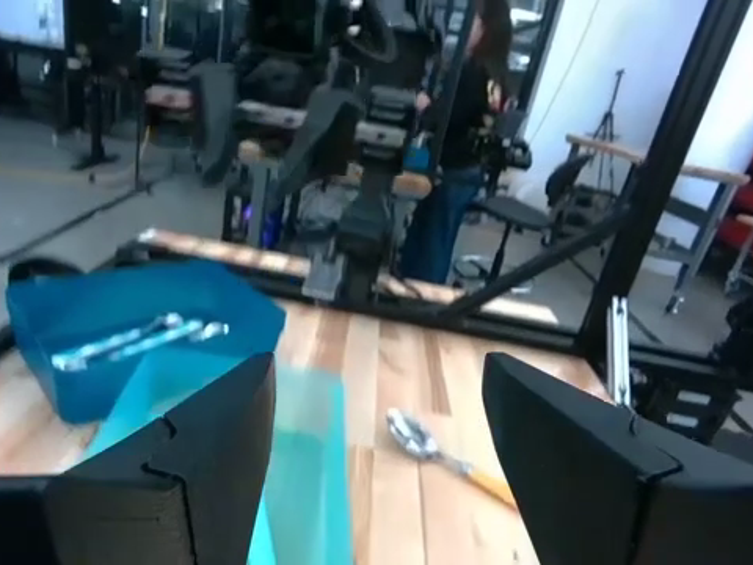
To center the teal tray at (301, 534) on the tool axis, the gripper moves 3 centimetres left and 26 centimetres down.
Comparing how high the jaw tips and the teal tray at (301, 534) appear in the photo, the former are higher.
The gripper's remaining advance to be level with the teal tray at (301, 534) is 21 centimetres.
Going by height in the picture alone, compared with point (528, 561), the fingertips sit higher.
